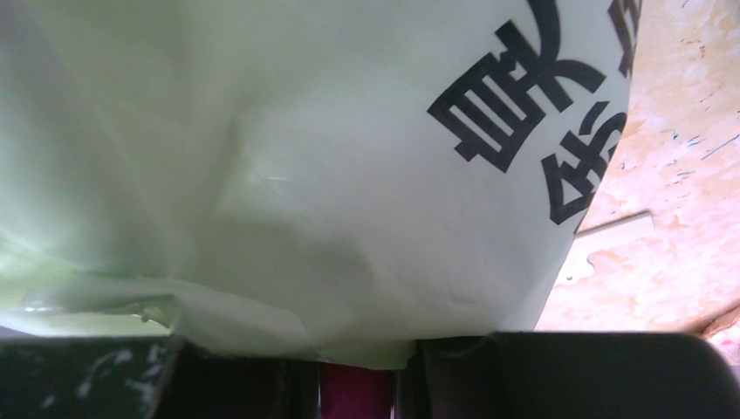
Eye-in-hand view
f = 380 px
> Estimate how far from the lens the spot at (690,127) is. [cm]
~24.4 cm
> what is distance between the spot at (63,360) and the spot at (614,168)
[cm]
~31.5 cm
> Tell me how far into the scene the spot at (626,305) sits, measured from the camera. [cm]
~43.5 cm
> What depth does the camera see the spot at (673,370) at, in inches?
~1.3 in
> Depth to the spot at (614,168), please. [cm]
~27.0 cm
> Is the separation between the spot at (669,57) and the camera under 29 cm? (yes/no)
Yes
